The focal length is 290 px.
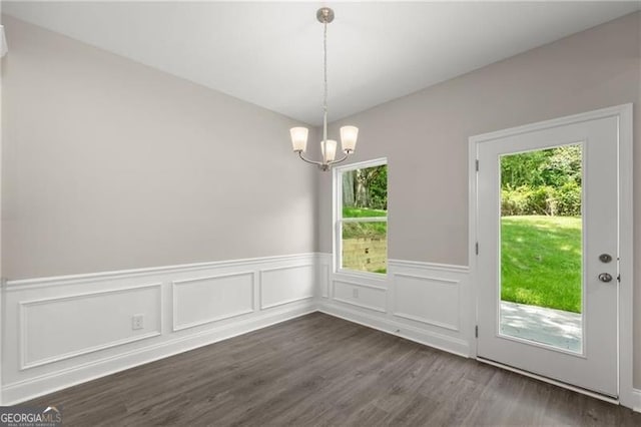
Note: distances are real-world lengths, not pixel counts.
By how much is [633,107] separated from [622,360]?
1774 mm

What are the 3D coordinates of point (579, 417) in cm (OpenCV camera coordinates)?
(172, 136, 193)

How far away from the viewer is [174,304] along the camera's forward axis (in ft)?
9.45

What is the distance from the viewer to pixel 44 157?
7.25 feet

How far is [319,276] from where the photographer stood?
428 centimetres

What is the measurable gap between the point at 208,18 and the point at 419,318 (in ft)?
11.0

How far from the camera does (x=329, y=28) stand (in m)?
2.23

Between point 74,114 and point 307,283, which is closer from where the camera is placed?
point 74,114

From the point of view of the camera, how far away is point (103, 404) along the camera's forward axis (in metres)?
2.07

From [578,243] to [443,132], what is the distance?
150 cm

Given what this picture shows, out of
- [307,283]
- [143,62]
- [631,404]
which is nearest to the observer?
[631,404]

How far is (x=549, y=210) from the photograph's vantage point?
7.84ft

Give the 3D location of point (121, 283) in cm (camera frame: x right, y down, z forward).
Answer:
(-177, 62, 257)

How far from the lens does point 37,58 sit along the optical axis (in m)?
2.20

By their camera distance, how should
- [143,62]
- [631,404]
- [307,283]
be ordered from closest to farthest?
[631,404] < [143,62] < [307,283]

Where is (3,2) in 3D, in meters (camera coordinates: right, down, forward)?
(-2.17, -1.44, 1.98)

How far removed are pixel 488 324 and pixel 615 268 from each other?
3.40 feet

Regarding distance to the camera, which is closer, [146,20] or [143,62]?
[146,20]

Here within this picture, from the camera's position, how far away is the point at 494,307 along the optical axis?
104 inches

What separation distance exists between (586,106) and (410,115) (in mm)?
1508

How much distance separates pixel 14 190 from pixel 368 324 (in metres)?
3.56

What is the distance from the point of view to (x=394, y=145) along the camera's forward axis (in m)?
3.44
